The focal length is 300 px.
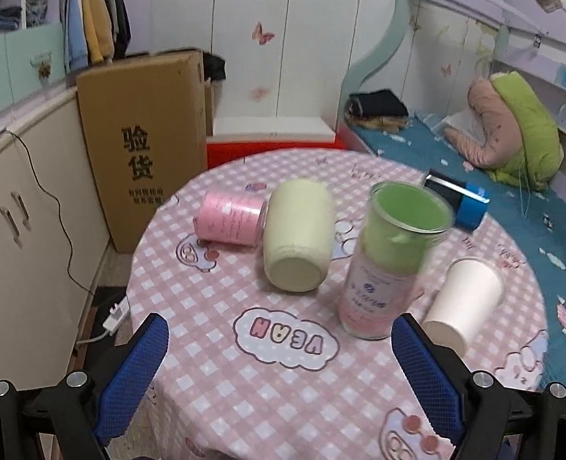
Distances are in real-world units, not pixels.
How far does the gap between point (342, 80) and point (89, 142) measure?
1.404 m

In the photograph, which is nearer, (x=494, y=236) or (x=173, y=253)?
(x=173, y=253)

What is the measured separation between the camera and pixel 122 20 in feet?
3.479

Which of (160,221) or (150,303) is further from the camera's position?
(160,221)

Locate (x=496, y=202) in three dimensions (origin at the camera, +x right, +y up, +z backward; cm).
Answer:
(92.6, 12.3, -108.2)

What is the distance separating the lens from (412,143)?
4.802 feet

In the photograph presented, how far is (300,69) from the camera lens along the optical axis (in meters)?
1.569

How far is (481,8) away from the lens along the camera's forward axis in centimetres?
127.2

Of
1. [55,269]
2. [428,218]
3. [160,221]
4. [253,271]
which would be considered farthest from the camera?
[55,269]

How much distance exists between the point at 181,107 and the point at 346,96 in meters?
1.107

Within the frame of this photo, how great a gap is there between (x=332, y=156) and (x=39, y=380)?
0.976 m

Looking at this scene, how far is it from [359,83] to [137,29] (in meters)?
1.305

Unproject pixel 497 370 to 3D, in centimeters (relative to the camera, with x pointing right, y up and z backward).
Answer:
(22.1, -14.4, -23.1)

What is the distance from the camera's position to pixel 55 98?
2.545 ft

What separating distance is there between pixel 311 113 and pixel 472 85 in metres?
1.015

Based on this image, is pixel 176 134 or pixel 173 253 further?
pixel 176 134

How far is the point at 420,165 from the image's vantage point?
4.134ft

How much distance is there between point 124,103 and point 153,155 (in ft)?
0.764

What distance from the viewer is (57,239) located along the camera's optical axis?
0.788m

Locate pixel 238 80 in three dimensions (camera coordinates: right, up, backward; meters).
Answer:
(-0.251, 0.842, -1.554)

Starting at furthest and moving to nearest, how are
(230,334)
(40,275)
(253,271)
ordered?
(40,275), (253,271), (230,334)

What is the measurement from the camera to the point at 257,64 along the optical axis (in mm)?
1514

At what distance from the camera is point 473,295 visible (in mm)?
239
